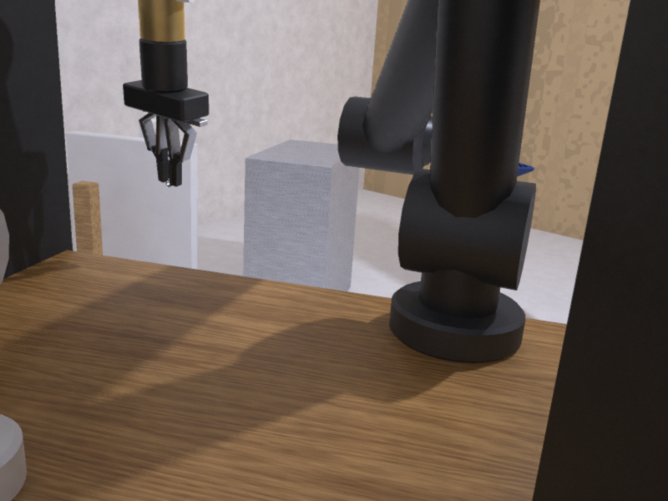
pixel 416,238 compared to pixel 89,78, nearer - pixel 416,238
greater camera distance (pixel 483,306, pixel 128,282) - pixel 128,282
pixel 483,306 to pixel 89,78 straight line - 239 cm
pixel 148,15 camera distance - 66 cm
